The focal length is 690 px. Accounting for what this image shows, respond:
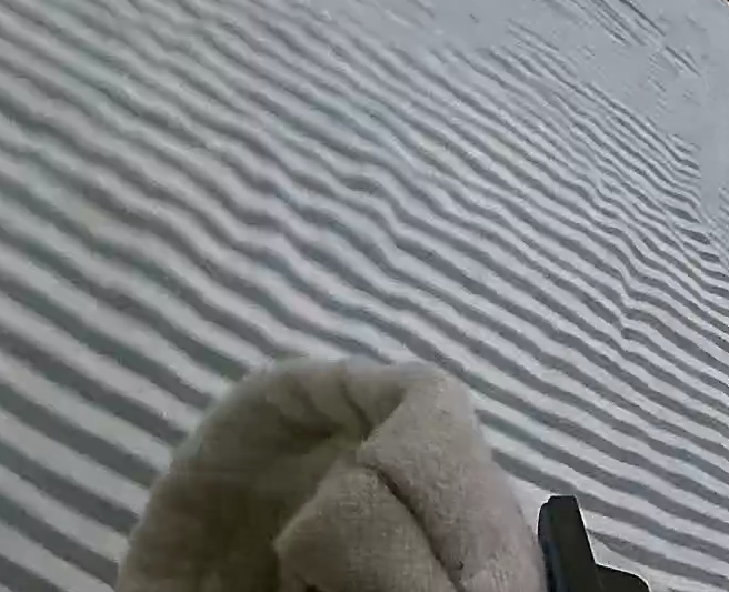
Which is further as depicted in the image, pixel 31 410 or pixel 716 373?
pixel 716 373

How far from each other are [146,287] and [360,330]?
9.1 cm

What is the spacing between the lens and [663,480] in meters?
0.334

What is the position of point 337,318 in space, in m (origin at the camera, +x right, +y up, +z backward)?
(-0.011, -0.009, -0.286)

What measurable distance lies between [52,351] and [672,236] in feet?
1.417

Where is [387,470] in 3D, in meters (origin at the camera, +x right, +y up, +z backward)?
(0.003, -0.022, -0.086)

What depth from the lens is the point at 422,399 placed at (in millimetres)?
93

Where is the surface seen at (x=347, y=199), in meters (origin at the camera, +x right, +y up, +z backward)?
(-0.009, 0.046, -0.324)

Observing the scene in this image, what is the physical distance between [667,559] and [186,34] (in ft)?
1.192

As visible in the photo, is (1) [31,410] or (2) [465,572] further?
(1) [31,410]

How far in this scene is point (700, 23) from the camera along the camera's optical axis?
92.6cm

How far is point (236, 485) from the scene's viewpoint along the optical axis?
11.0 centimetres

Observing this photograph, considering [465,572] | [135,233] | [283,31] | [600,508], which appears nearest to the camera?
[465,572]

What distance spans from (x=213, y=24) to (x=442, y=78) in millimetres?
154

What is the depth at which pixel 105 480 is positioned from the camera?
20.6cm

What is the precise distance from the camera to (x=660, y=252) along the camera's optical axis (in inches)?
17.93

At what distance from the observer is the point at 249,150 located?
0.309 metres

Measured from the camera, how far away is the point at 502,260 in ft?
1.179

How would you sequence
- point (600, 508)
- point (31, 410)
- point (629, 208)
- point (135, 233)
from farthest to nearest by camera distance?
point (629, 208) → point (600, 508) → point (135, 233) → point (31, 410)

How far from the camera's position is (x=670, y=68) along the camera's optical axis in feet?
2.325

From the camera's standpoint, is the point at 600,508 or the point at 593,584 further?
the point at 600,508

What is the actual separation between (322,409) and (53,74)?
246 mm

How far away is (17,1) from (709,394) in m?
0.459
